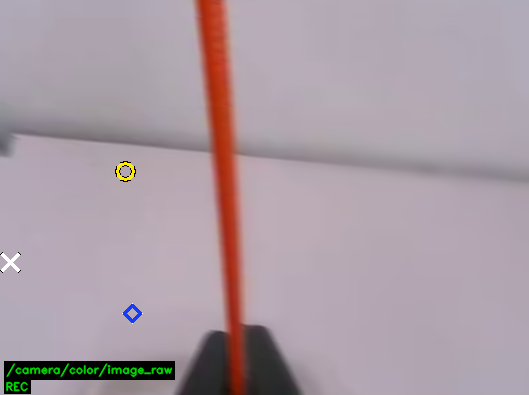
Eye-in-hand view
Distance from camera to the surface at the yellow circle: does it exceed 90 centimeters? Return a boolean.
false
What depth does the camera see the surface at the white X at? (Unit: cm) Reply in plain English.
From where the picture was taken, the surface at the white X is about 45.2 centimeters away.
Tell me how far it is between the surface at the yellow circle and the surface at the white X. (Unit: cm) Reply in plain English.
The actual distance between the surface at the yellow circle and the surface at the white X is close to 15.3 centimeters.
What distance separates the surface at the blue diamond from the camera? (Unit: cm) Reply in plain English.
From the lens, the surface at the blue diamond is about 46.7 centimeters away.
